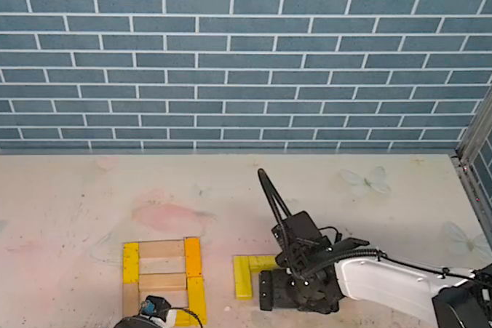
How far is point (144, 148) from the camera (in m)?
1.28
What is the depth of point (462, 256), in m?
1.08
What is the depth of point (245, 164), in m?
1.22
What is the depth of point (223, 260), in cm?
104.4
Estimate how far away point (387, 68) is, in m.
1.10
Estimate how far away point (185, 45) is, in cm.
105.7
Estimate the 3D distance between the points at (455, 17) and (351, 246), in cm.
57.4
